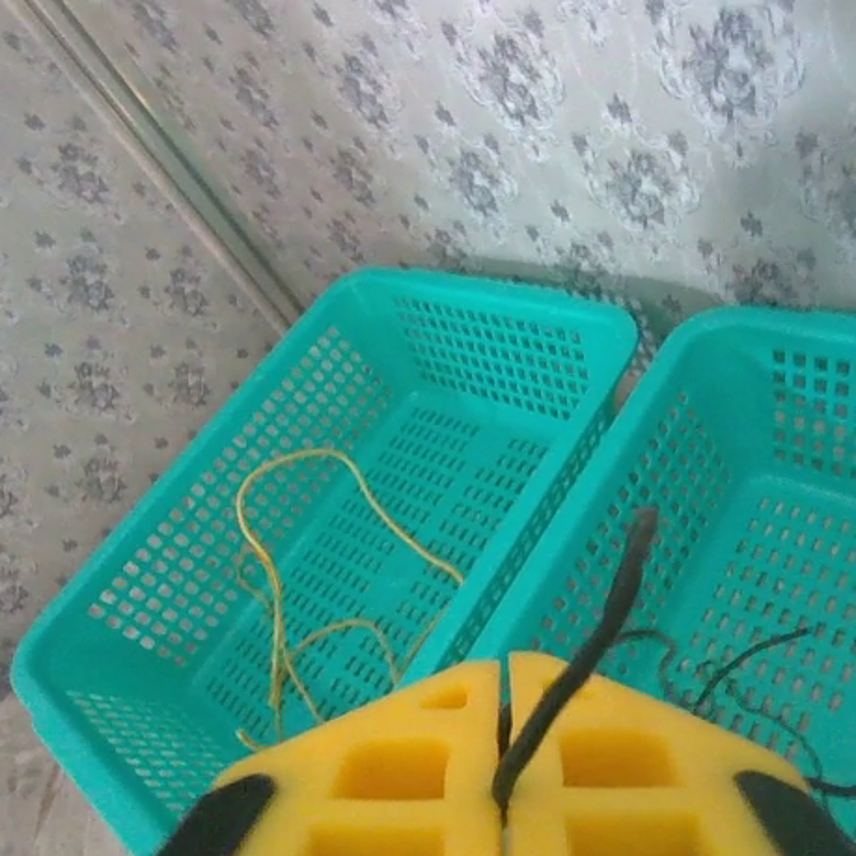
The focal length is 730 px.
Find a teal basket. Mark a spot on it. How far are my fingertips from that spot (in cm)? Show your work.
Where the fingertips would meet: pixel (504, 694), depth: about 9.3 cm
Teal basket: pixel (463, 388), depth: about 55.4 cm
Forward = object depth - fingertip depth = 55.4 - 9.3 = 46.1 cm
Right of the fingertips: about -2.6 cm
Down from the fingertips: about -5.8 cm
Straight-line distance = sqrt(forward^2 + right^2 + down^2) = sqrt(46.1^2 + (-2.6)^2 + (-5.8)^2) = 46.5 cm
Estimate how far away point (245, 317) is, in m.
0.719
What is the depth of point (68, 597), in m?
0.442
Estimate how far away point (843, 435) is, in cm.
37.6
